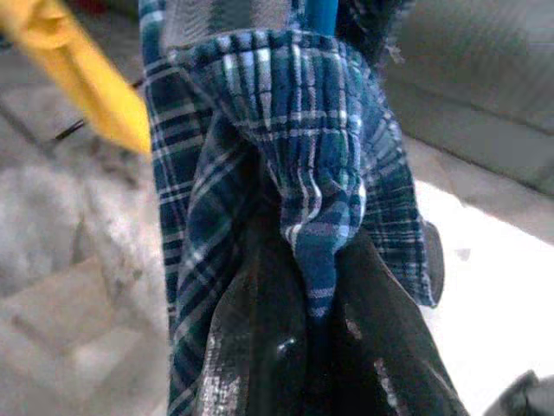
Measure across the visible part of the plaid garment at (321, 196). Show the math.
Real size ≈ 7.4 cm
Opposite edges: (160, 208), (413, 190)
Size in the image = √((413 − 160)² + (208 − 190)²) = 254 px
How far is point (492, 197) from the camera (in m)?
0.90
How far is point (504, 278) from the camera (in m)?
0.78
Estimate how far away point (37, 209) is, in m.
0.89
